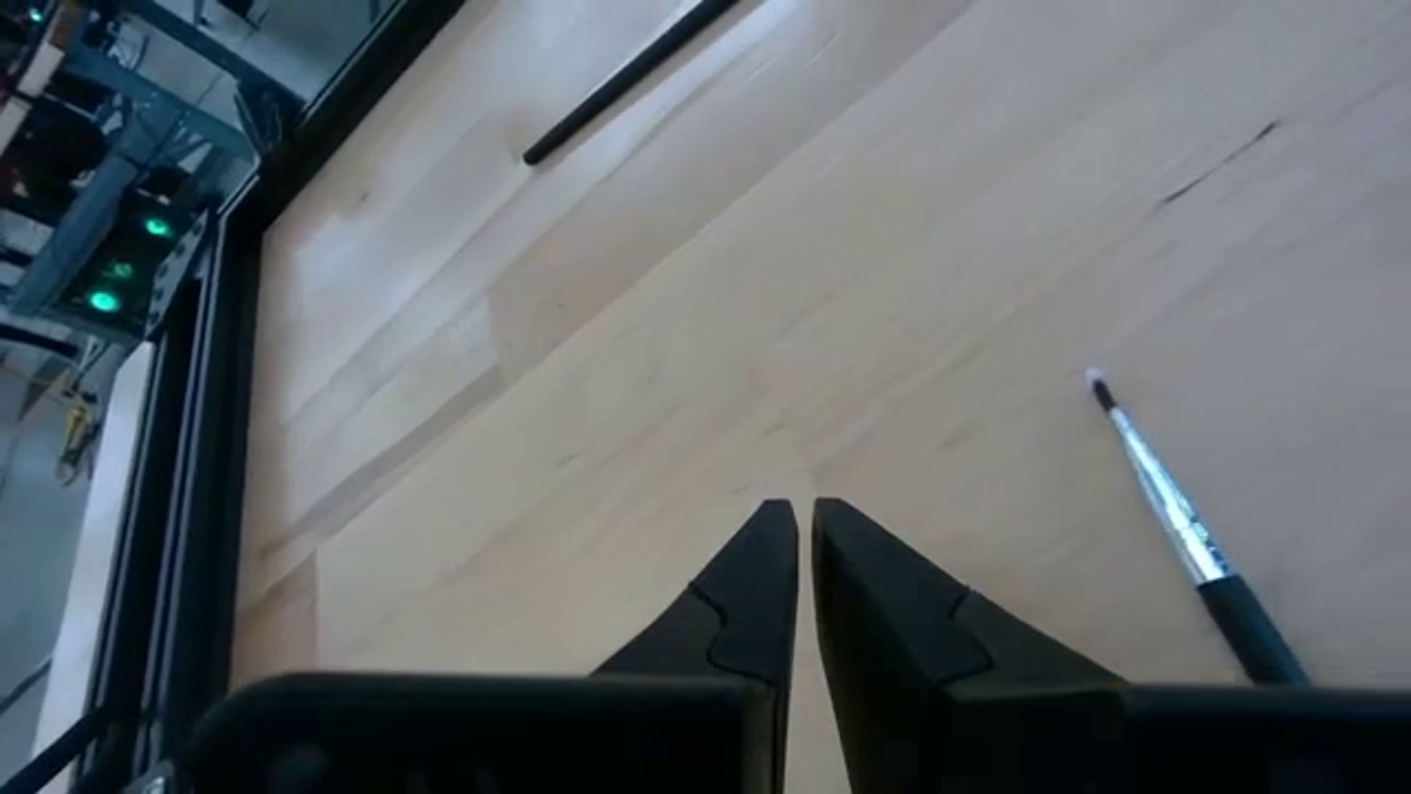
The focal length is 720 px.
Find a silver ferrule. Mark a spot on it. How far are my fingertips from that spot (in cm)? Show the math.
Where the fingertips would meet: at (778, 528), depth ≈ 11.0 cm
Silver ferrule: at (1198, 550), depth ≈ 10.9 cm
Ahead = object depth − fingertip depth = 10.9 − 11.0 = -0.1 cm
Right of the fingertips ≈ 6.5 cm
Down from the fingertips ≈ 0.4 cm
Distance = √(ahead² + right² + down²) = √((-0.1)² + 6.5² + 0.4²) = 6.5 cm
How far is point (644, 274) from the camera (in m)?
0.205
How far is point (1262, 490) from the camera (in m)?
0.108
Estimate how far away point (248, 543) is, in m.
0.282
